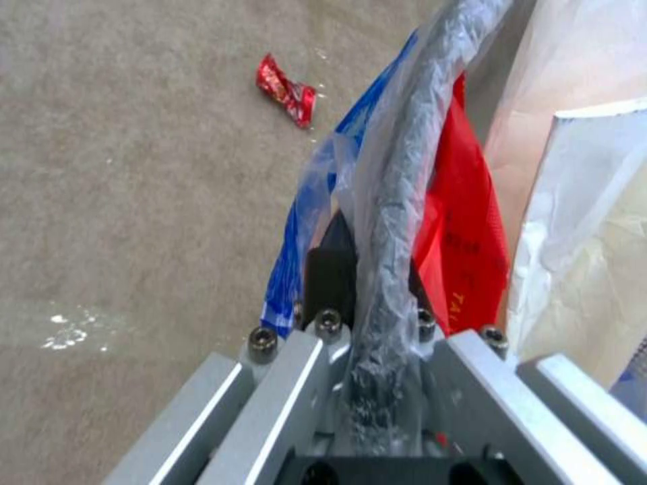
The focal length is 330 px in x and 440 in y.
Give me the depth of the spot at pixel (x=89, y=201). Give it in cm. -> 44.9 cm.
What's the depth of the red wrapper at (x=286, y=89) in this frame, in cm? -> 60.2 cm.
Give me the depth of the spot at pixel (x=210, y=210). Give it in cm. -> 51.0 cm.
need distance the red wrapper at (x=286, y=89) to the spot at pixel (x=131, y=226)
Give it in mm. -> 313 mm.
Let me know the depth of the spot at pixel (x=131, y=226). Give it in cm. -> 45.8 cm.
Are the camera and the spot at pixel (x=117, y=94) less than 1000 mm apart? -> Yes.
